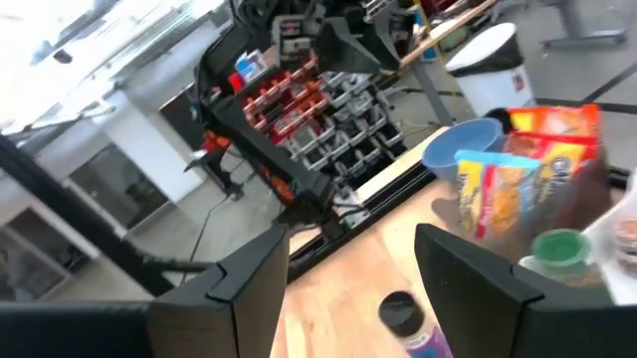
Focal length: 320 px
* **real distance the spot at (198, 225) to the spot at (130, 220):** 149.7 centimetres.
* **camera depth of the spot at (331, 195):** 69.5 centimetres.
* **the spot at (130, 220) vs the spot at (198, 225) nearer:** The spot at (198, 225).
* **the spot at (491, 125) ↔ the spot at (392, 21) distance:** 32.7 centimetres.
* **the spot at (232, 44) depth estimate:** 50.3 centimetres.
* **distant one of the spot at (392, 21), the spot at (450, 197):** The spot at (450, 197).
